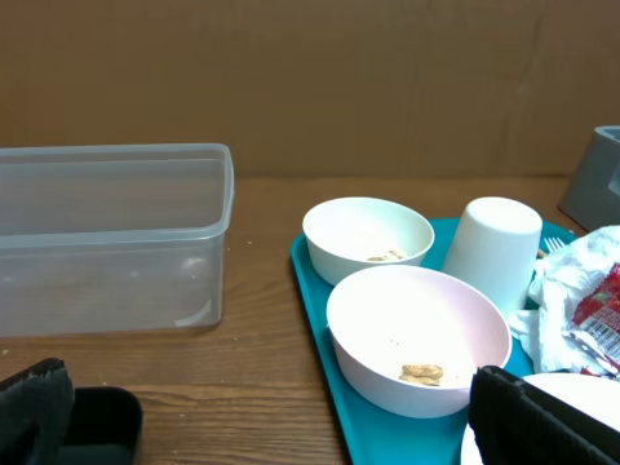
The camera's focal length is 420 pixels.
Input: How far back from the lens is the cup located at (499, 252)?
A: 0.322 meters B: 0.186 meters
Output: A
Input: Given the spot at (579, 419) and the spot at (450, 167), return the one farther from the camera.
A: the spot at (450, 167) B: the spot at (579, 419)
Output: A
Input: In this image, which is closer: the spot at (85, 271) or the spot at (556, 213)?
A: the spot at (85, 271) B: the spot at (556, 213)
Output: A
Input: What distance is the spot at (255, 425) from the camera at?
A: 0.103 meters B: 0.266 meters C: 0.428 meters D: 0.166 meters
Output: B
Input: depth from camera for the spot at (601, 147)
A: 0.270 meters B: 0.517 meters
Output: B
Input: Tell me if the spot at (118, 346) is beyond 0.4 meters from the camera.
A: Yes B: No
Output: B
Input: Distance of the cup located at (499, 252) relative to the spot at (118, 346)?
A: 1.472 meters B: 0.507 meters C: 0.298 meters D: 0.864 meters
Output: C
